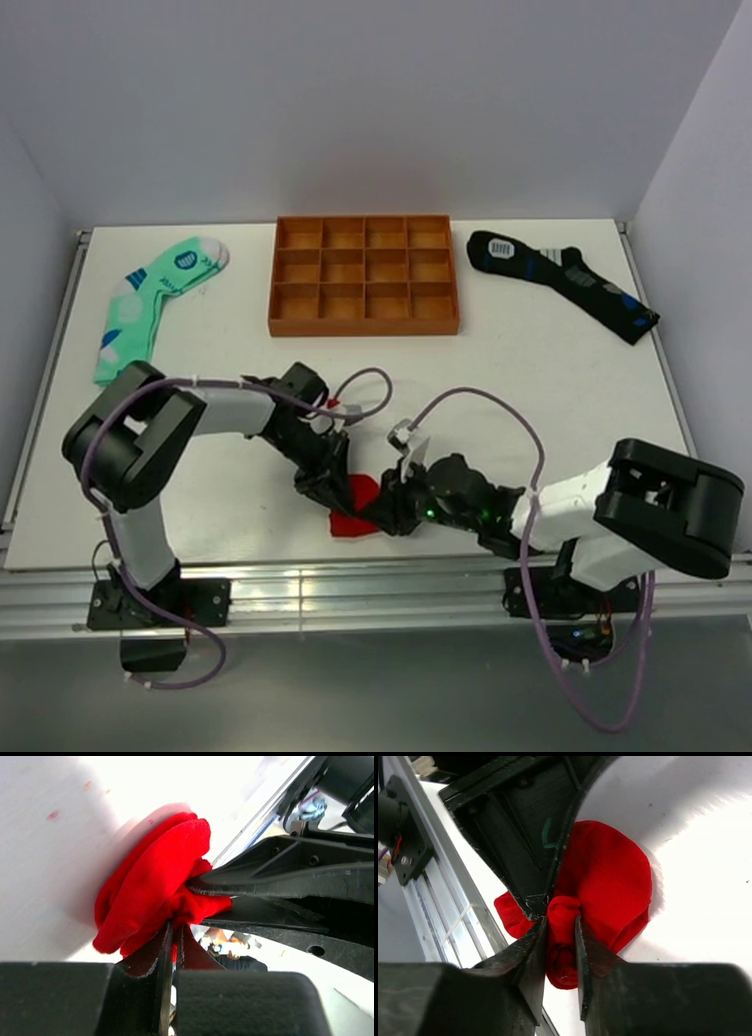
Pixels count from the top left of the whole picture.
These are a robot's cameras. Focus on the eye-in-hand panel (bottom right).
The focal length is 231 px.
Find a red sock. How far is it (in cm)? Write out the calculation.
Location: (612, 881)
Edges: (554, 897), (644, 925)
Apparent span = sqrt((644 - 554)^2 + (925 - 897)^2) = 94 px
Real span ≈ 5.8 cm
Distance = focal length * real span / apparent span = 231 * 5.8 / 94 = 14.3 cm
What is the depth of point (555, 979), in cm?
12.9
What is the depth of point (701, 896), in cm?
13.1
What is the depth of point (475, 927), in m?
0.225
